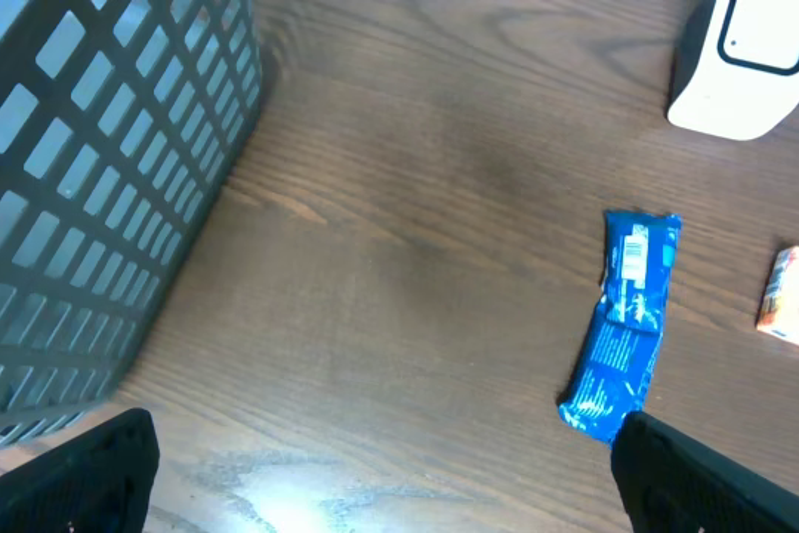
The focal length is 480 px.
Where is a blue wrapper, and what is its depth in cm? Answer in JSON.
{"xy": [626, 327], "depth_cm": 37.6}
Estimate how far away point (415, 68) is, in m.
0.464
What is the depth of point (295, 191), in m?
0.429
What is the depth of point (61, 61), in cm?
18.8
